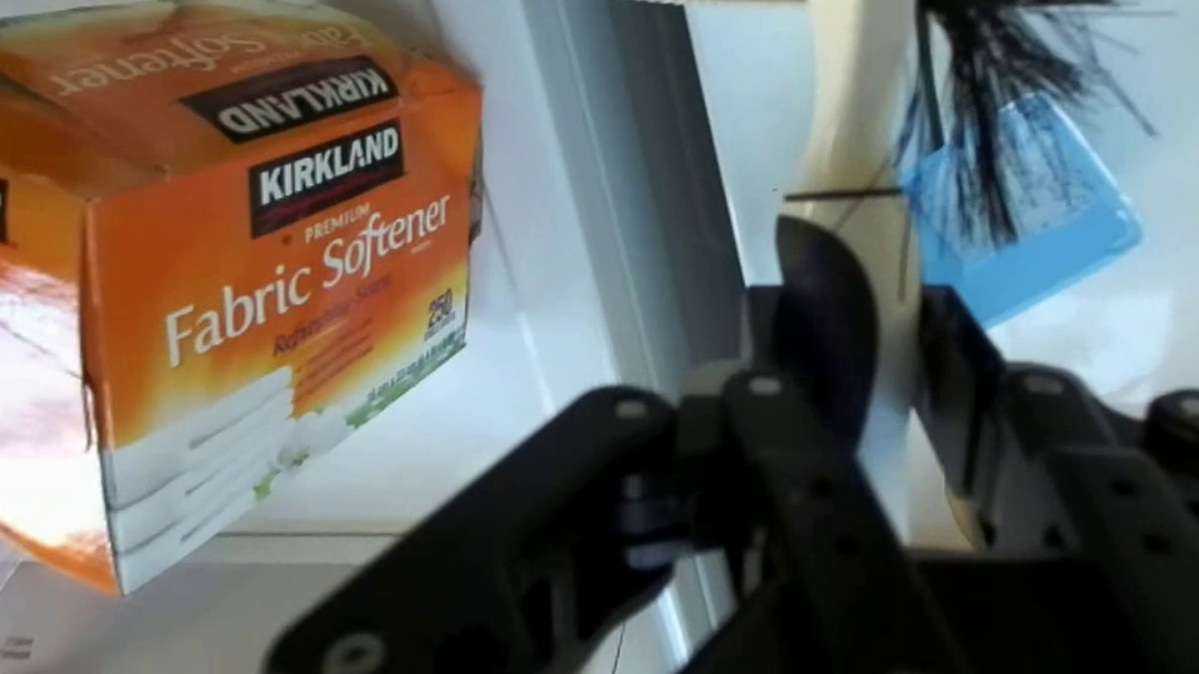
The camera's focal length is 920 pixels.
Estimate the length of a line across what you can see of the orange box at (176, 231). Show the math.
Actual span ≈ 18.4 cm
Edges: (176, 0), (176, 560)
Apparent span = 560 - 0 = 560 px
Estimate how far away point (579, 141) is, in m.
0.392
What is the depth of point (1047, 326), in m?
0.355
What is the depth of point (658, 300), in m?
0.439
